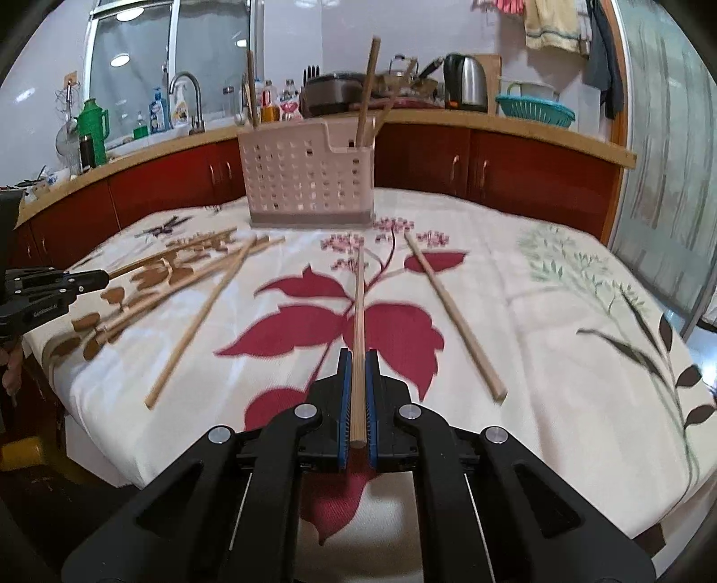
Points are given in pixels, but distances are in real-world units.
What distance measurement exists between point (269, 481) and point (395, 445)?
34 mm

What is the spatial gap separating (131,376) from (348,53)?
1.869m

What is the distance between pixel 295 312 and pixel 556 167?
24.85 inches

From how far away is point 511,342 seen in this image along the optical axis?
17.7 cm

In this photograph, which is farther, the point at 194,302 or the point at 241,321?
the point at 194,302

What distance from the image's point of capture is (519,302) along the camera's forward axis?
21.7 cm

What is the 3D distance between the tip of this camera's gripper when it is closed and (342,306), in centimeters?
9.6

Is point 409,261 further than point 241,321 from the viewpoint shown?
Yes

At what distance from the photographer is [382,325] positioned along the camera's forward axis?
20.0cm

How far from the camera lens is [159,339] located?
0.186 metres

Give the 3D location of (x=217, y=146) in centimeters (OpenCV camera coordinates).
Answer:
(-49.6, -49.7, 78.3)

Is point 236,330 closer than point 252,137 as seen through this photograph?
Yes

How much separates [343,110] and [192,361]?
119.9 cm

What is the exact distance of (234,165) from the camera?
861 mm

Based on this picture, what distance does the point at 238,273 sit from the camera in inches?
10.77

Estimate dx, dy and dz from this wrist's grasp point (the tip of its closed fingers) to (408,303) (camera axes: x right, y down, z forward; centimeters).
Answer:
(3.8, -2.5, 9.3)

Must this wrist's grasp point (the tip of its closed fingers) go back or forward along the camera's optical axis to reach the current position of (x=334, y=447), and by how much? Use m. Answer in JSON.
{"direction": "back", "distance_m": 0.066}

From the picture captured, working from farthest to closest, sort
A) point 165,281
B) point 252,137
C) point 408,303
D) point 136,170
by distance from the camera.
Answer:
1. point 136,170
2. point 252,137
3. point 165,281
4. point 408,303

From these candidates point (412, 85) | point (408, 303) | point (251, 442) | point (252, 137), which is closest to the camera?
point (251, 442)

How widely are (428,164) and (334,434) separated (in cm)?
76.6

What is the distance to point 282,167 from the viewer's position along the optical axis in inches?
12.98

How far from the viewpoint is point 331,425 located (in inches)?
2.80

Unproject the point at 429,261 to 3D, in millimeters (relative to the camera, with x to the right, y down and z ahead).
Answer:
(73, -29, 284)

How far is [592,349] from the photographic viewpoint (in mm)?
161

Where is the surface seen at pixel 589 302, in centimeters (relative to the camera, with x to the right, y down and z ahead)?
(23.8, 1.4, 21.3)

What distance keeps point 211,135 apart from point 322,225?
740 millimetres

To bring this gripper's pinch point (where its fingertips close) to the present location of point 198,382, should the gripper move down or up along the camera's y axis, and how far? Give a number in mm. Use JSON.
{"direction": "down", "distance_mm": 25}
